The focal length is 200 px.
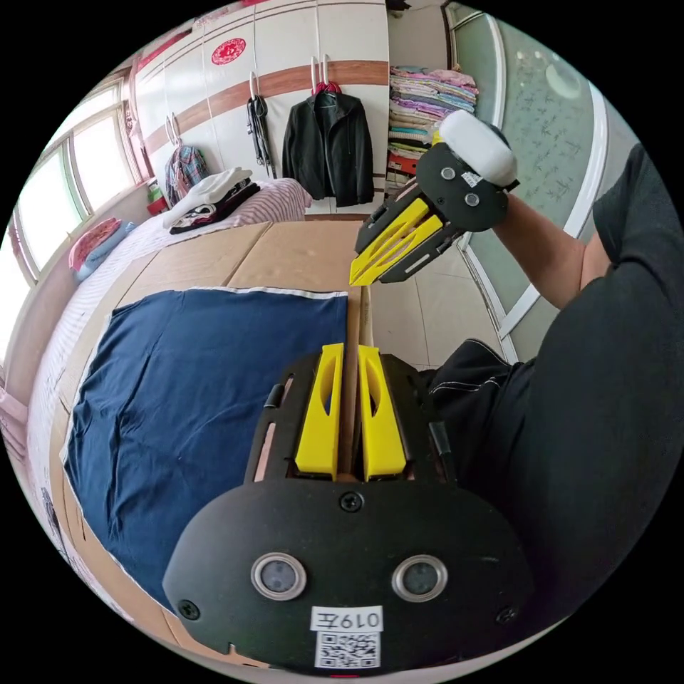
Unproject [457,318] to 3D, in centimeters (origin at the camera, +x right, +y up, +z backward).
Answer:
(96.1, 24.6, -155.2)

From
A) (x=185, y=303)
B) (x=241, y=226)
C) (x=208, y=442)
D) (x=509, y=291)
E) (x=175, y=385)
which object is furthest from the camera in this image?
(x=509, y=291)

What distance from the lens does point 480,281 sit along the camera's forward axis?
1.782 meters

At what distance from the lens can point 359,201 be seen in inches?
73.46

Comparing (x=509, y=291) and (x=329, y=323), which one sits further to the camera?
(x=509, y=291)

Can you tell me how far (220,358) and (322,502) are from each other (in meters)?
0.377

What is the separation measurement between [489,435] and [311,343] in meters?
0.311

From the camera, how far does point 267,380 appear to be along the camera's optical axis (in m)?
0.320

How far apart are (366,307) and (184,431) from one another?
0.423 m

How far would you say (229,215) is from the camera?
32.74 inches

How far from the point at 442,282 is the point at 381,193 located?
4.213 feet

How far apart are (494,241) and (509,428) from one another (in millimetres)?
2152

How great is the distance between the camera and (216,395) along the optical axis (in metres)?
0.303

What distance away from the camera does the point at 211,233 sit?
0.670 m

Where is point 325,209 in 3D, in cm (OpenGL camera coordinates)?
(-23.0, 164.6, -205.5)

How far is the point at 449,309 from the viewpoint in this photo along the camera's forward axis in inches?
62.98

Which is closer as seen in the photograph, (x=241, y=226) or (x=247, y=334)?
(x=247, y=334)

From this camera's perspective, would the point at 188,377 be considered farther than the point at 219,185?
No

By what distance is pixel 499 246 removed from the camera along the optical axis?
1421mm

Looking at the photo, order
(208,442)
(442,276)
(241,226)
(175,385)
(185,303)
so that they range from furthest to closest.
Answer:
(442,276) > (241,226) > (185,303) > (175,385) > (208,442)

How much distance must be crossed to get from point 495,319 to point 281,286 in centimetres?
197.3

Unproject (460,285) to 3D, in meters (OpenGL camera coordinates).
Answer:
(1.156, 0.624, -1.766)

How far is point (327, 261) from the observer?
0.505 m
